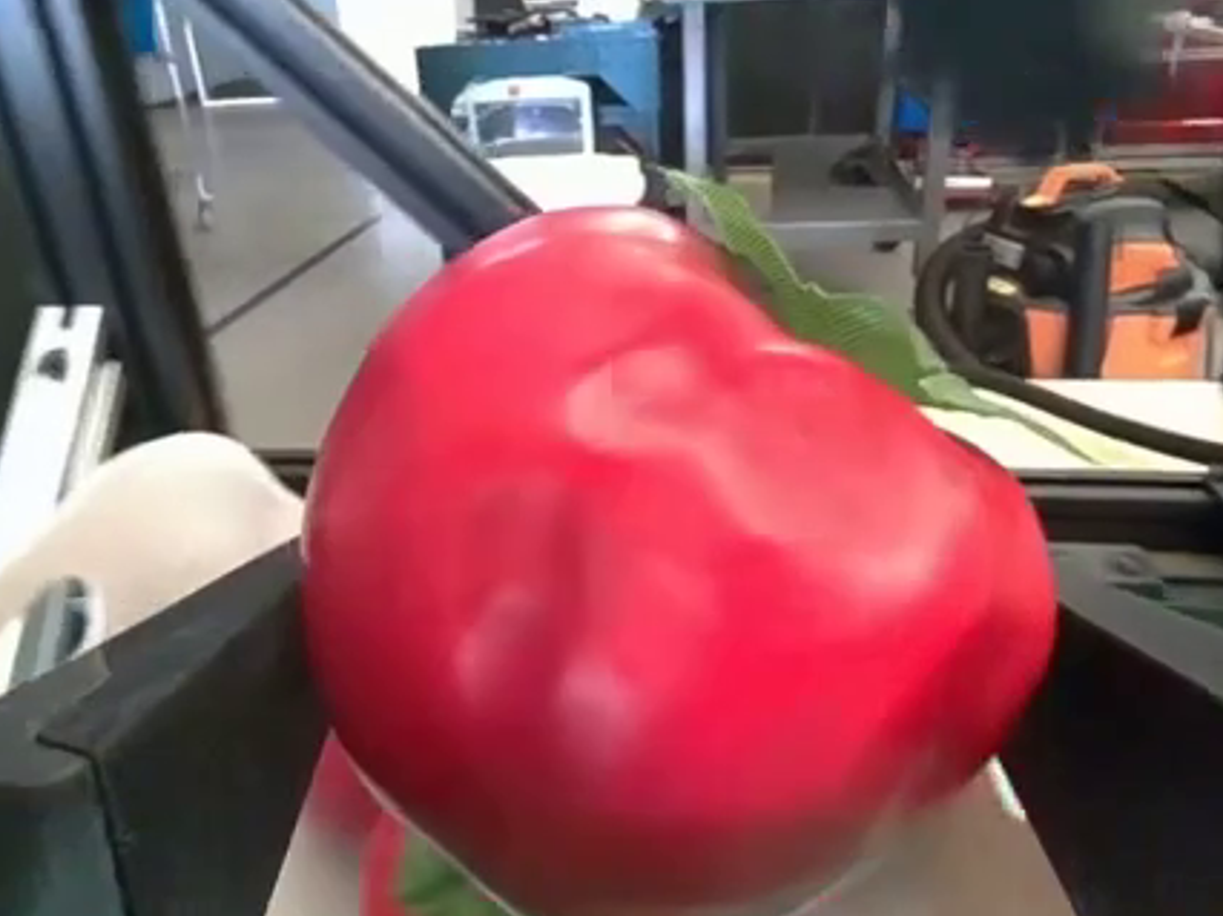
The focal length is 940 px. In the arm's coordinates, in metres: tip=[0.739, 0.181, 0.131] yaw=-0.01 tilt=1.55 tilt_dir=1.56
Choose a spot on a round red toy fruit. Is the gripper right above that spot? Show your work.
Round red toy fruit: pixel (684, 607)
Spot straight below the gripper: (660, 574)
Gap right in the image ≈ 0.000 m
Gap up in the image ≈ -0.032 m
Image right, in the arm's axes = (cos(yaw), sin(yaw)) = (cos(-0.01), sin(-0.01)) = (1.000, -0.010)
Image up, in the arm's axes = (-sin(yaw), cos(yaw)) = (0.010, 1.000)
Move = gap right * image right + gap up * image up = 0.000 * (1.000, -0.010) + (-0.032) * (0.010, 1.000) = (0.000, -0.032) m
New position = tip + move = (0.739, 0.181) + (0.000, -0.032) = (0.739, 0.149) m
Distance to move = sqrt(0.000^2 + (-0.032)^2) = 0.032 m
Lined up (within 0.02 m)? 0.032 >= 0.02, so no
